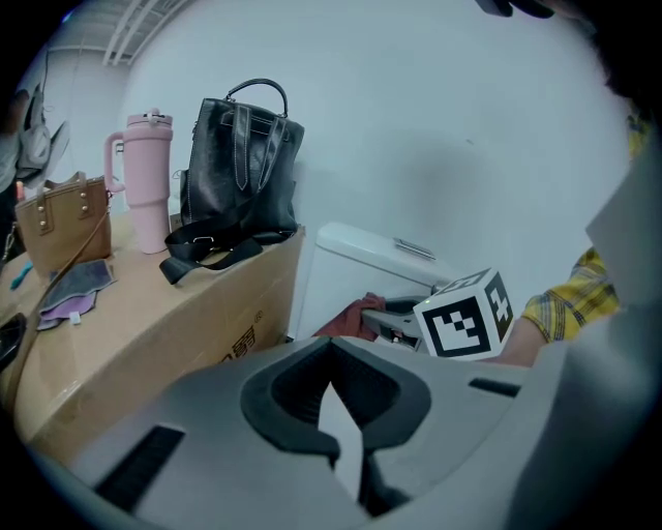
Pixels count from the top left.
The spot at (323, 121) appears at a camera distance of 36.1 centimetres.
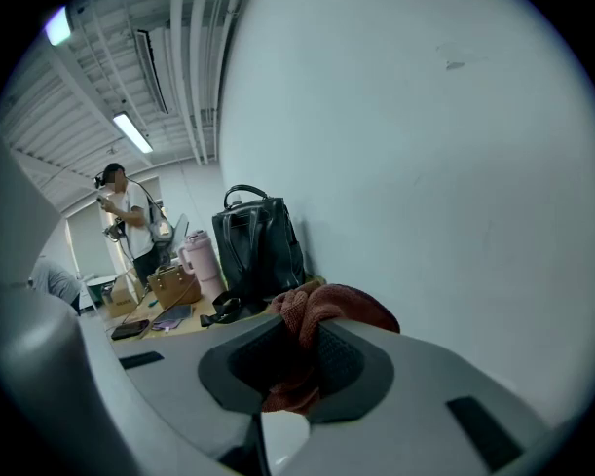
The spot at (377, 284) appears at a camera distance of 28.6 centimetres.
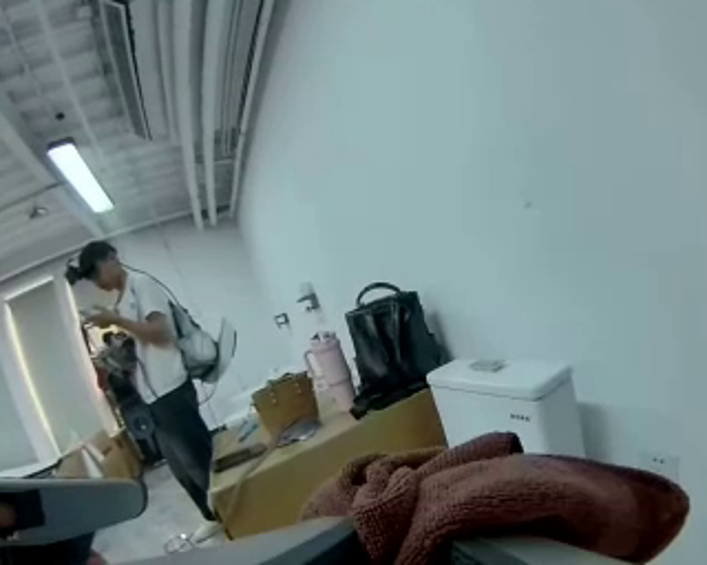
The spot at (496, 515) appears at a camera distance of 7.7 centimetres.
